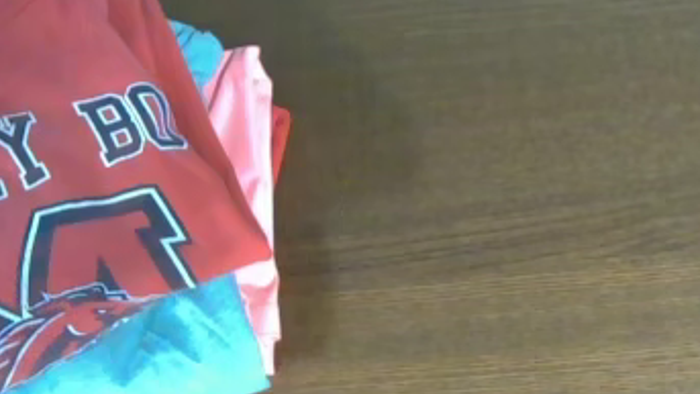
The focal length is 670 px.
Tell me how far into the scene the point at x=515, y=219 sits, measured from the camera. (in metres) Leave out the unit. 0.393
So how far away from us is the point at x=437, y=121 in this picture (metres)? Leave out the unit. 0.433
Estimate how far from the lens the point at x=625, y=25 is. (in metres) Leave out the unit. 0.428
